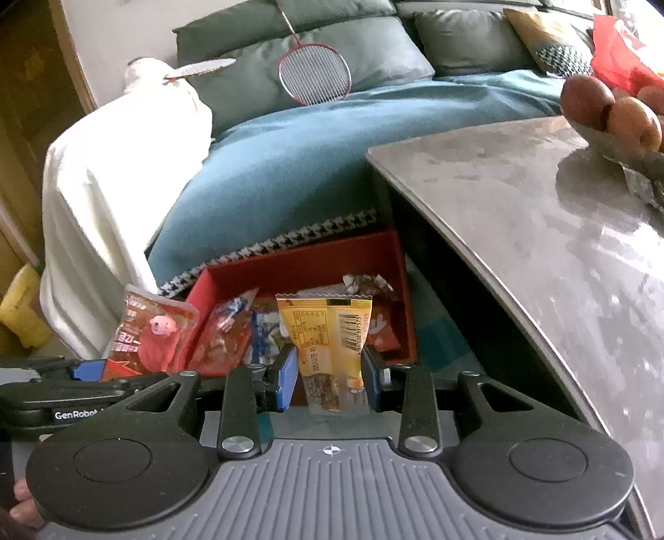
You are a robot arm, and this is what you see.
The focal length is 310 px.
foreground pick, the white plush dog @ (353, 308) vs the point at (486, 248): can't see any white plush dog
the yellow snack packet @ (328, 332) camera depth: 0.134 metres
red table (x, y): not visible
